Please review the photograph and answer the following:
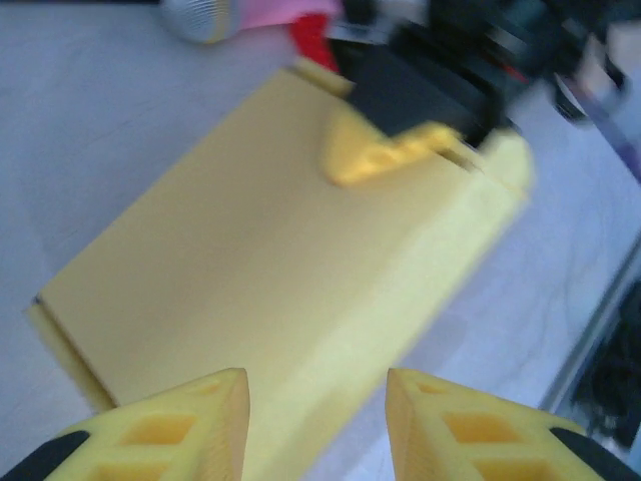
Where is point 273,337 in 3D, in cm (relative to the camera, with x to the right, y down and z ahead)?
(-1.7, 4.0, 16.6)

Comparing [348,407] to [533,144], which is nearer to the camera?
[348,407]

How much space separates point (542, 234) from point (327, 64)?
287 millimetres

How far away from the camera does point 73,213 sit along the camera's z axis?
24.7 centimetres

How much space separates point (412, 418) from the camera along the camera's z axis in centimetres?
7.2

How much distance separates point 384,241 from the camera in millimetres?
174

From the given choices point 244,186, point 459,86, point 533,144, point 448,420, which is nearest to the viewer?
point 448,420

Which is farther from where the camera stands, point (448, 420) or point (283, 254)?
point (283, 254)

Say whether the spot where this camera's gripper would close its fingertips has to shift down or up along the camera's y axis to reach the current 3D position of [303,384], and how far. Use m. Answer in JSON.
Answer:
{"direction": "down", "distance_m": 0.022}

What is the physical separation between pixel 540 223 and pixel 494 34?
314 mm

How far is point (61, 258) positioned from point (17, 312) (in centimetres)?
3.7

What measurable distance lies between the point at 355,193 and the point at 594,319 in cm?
37.5

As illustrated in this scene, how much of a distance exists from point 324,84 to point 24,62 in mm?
207

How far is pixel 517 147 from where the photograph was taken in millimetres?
191

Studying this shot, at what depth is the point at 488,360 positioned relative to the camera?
342 millimetres

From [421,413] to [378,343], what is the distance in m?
0.100

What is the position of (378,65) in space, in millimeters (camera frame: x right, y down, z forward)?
(31, -86, 191)

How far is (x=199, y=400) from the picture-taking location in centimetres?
7.4

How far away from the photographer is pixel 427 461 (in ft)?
0.210

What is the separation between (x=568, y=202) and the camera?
0.457 metres

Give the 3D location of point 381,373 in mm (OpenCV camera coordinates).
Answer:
(28, 56, 168)

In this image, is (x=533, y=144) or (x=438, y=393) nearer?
(x=438, y=393)

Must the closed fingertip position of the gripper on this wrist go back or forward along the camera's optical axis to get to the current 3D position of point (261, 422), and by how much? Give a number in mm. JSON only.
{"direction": "forward", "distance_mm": 59}

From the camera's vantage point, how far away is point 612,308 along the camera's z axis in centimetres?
43.2

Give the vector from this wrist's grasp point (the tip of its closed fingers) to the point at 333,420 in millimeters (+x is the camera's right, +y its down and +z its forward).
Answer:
(7, 38, 68)

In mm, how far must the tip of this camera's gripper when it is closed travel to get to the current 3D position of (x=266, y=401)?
71

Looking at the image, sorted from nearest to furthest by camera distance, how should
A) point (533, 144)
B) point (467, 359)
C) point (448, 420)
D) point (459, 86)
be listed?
point (448, 420), point (459, 86), point (467, 359), point (533, 144)
